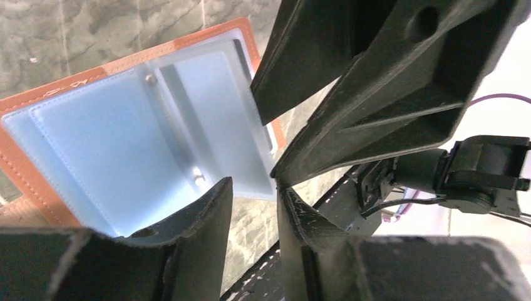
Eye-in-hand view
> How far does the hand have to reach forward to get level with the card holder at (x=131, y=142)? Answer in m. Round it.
0.02 m
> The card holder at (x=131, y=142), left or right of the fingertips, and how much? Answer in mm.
left 69 mm
